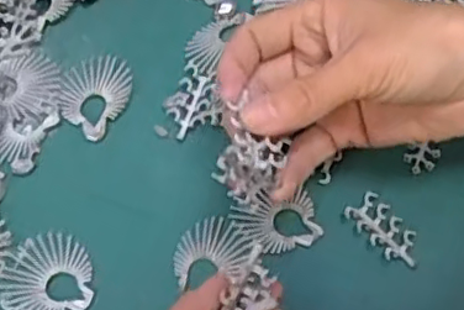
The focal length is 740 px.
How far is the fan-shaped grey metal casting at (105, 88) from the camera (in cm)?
39.2
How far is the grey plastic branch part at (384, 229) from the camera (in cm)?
36.4
